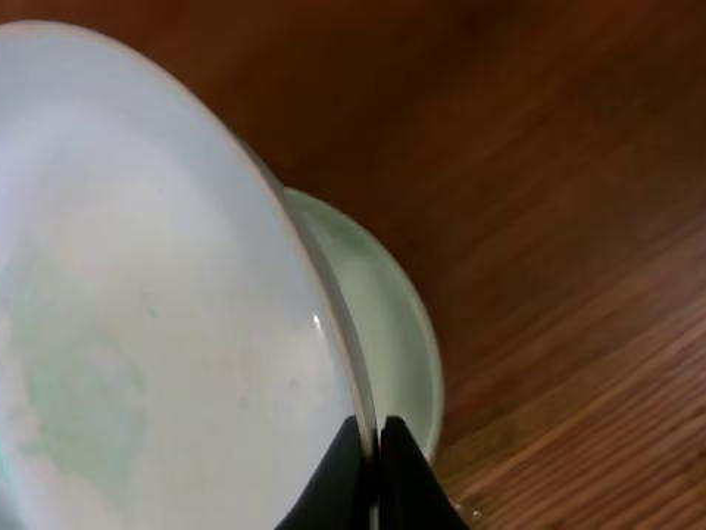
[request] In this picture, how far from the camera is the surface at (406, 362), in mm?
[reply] I'd say 220 mm.
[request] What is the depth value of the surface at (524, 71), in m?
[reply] 0.207 m from the camera.
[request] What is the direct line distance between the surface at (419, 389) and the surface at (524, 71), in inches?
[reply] 5.9 in
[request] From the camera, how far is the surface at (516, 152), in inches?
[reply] It's about 8.2 in away.
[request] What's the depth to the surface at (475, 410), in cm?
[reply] Estimated at 21.9 cm.
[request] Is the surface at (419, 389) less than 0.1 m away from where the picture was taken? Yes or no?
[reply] No
